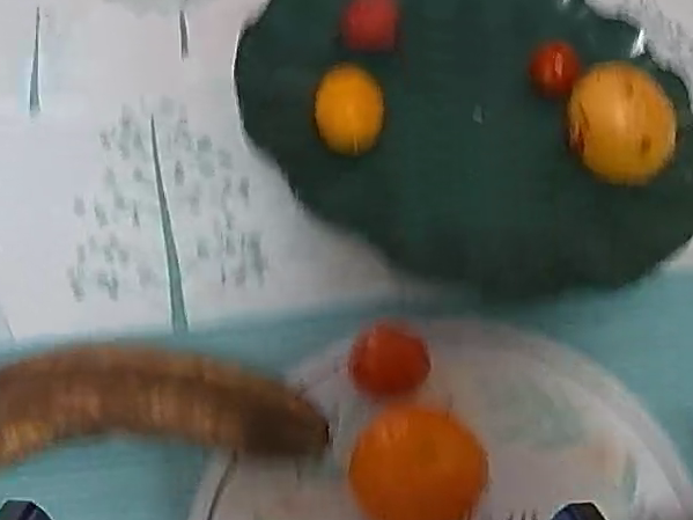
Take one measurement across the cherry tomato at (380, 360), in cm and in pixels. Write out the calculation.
Actual span: about 3.0 cm
Edges: (348, 365), (428, 353)
Span in pixels = sqrt((428 - 348)^2 + (365 - 353)^2) = 81 px
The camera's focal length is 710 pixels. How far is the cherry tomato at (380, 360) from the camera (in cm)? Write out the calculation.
Distance from the camera = focal length * actual span / span in pixels = 710 * 3.0 / 81 = 26.3 cm
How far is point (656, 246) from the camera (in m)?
0.285
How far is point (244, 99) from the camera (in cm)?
30.7
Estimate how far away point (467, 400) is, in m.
0.270
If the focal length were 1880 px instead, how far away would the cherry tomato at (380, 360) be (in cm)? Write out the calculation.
Distance from the camera = focal length * actual span / span in pixels = 1880 * 3.0 / 81 = 69.6 cm
